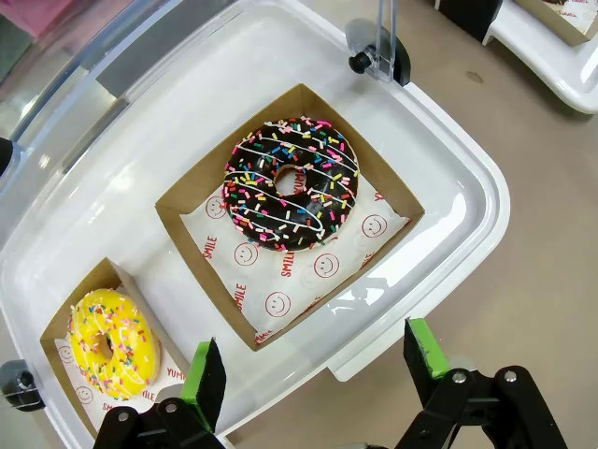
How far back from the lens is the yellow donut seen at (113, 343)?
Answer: 8.7 inches
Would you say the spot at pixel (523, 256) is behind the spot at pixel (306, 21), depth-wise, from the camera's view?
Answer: No
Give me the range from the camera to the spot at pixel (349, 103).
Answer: 10.1 inches
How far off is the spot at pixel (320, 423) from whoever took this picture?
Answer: 9.0 inches
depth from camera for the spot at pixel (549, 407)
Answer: 7.7 inches
